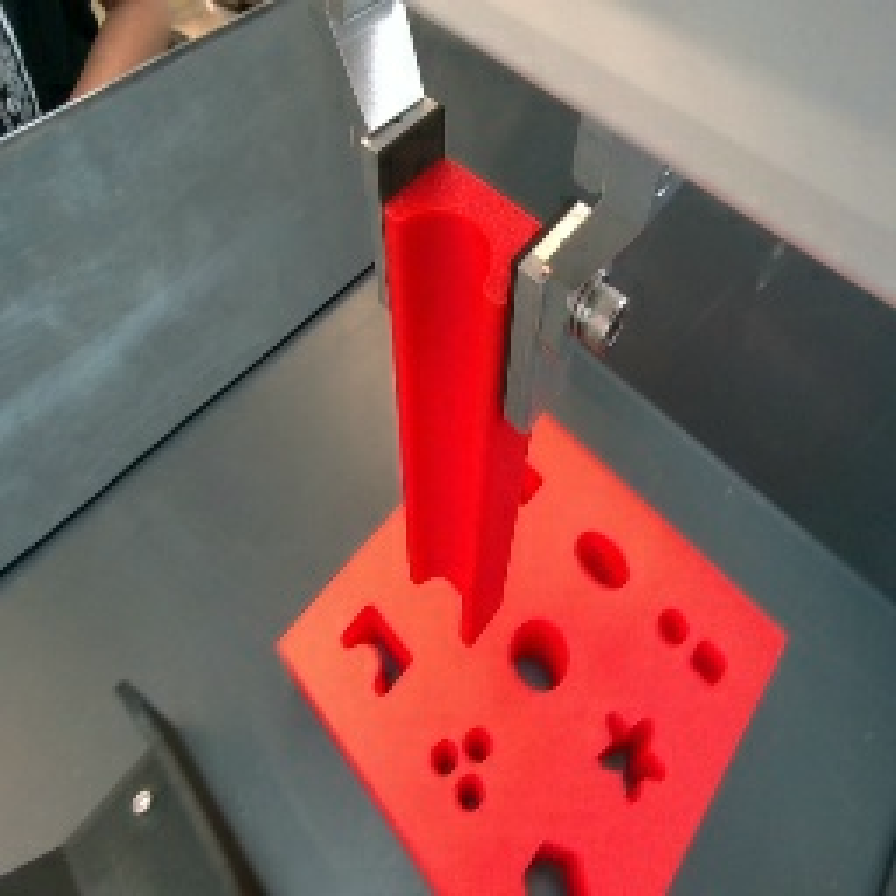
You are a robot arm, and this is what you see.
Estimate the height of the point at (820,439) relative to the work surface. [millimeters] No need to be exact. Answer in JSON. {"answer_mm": 65}
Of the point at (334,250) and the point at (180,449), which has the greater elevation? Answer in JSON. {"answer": "point at (334,250)"}
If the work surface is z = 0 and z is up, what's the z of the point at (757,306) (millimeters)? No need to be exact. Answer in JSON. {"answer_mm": 111}
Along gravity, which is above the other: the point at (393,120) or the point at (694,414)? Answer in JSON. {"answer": "point at (393,120)"}
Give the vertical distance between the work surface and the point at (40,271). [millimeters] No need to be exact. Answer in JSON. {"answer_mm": 93}
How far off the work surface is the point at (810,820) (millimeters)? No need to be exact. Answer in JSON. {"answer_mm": 0}
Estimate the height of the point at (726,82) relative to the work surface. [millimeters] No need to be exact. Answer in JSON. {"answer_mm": 342}
